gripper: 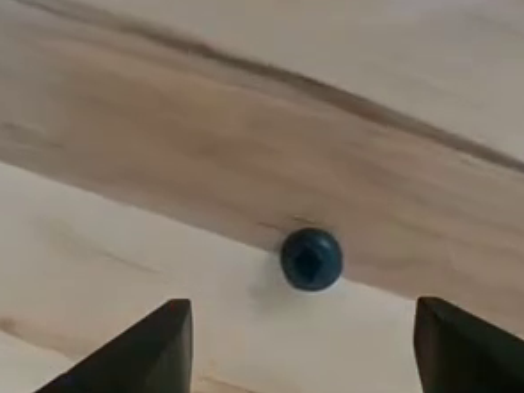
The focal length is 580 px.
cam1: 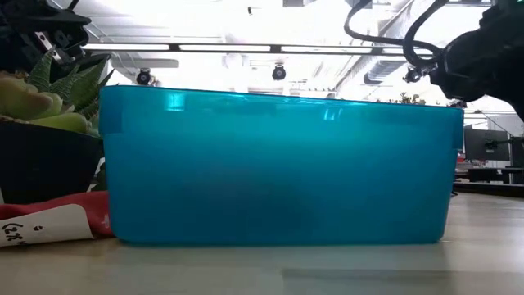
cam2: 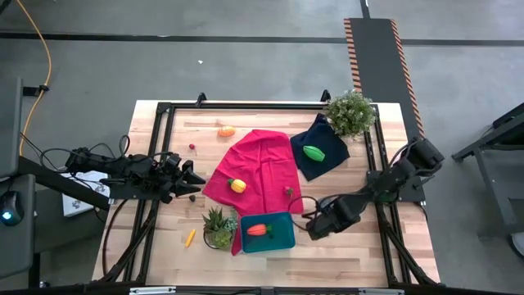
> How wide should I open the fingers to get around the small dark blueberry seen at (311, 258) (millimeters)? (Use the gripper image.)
16 mm.
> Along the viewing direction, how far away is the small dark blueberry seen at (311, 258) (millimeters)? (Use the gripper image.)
142 mm.
